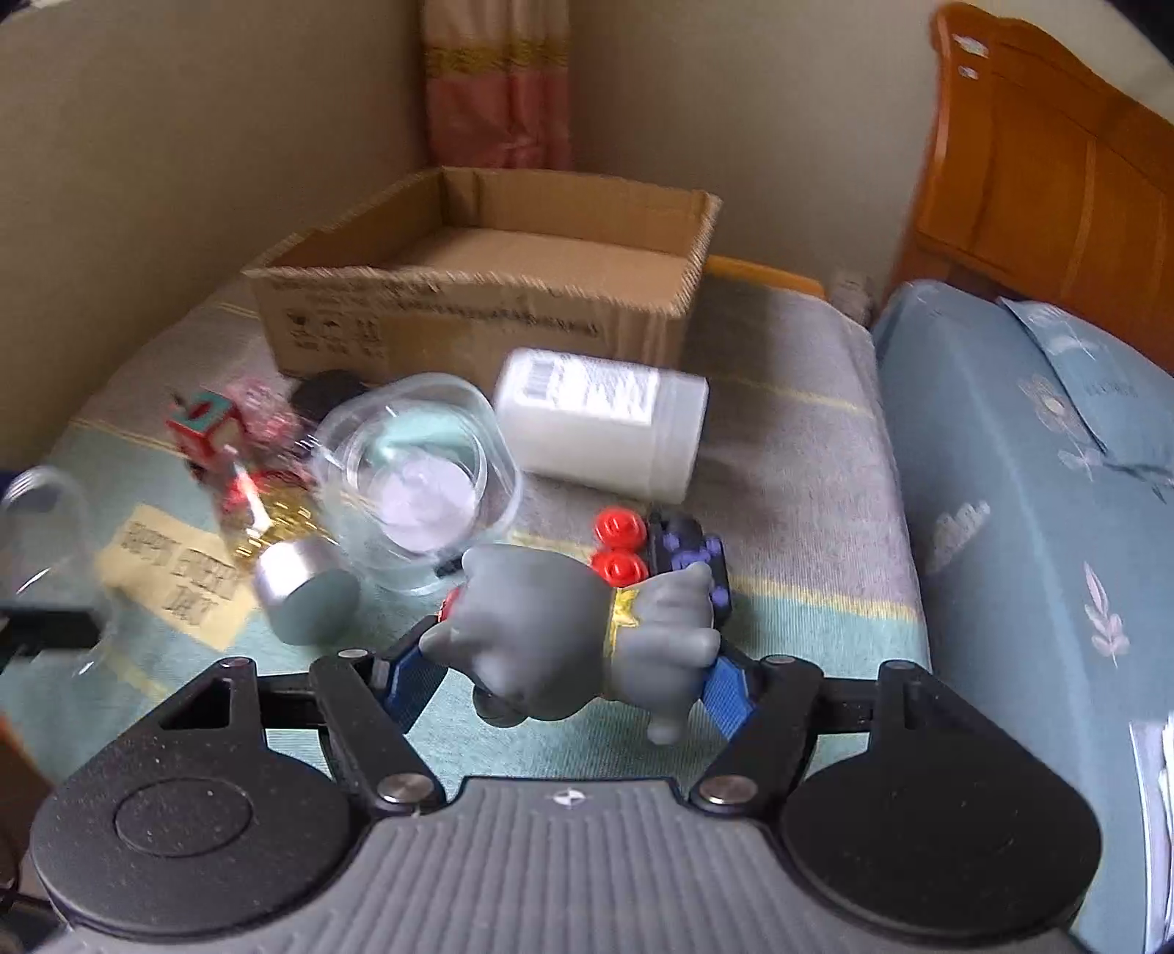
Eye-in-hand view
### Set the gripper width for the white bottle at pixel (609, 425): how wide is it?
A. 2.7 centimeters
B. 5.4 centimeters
B.

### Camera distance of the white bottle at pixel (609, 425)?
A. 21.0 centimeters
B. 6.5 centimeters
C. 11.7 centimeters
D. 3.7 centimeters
A.

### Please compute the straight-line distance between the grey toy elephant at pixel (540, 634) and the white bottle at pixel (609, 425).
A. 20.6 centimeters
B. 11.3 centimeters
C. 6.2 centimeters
B.

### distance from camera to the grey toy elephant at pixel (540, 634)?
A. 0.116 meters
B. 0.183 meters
A.

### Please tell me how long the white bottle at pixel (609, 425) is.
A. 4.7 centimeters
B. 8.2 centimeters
B.

